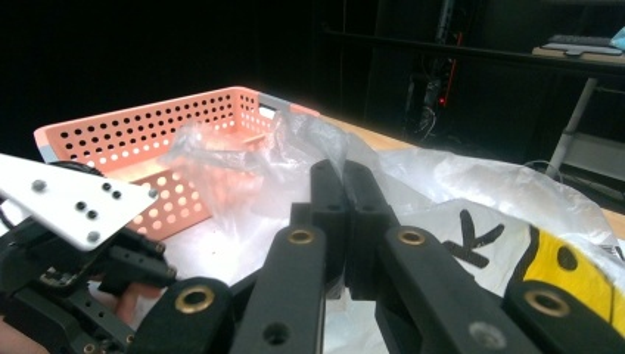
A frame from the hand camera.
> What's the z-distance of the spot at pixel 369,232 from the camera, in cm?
About 8.0 centimeters.
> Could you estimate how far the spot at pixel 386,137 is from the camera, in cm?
Maybe 60.0 centimeters.
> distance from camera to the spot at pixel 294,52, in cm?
Its depth is about 141.1 centimeters.
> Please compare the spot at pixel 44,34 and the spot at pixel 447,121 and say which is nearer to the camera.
The spot at pixel 44,34 is closer.
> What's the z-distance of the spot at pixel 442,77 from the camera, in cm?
About 192.8 centimeters from the camera.
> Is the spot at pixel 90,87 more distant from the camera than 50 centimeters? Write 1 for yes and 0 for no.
1
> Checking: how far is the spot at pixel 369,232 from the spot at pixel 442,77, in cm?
Just about 209.7 centimeters.
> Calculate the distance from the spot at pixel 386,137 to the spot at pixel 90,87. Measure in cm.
96.3 centimeters or so.
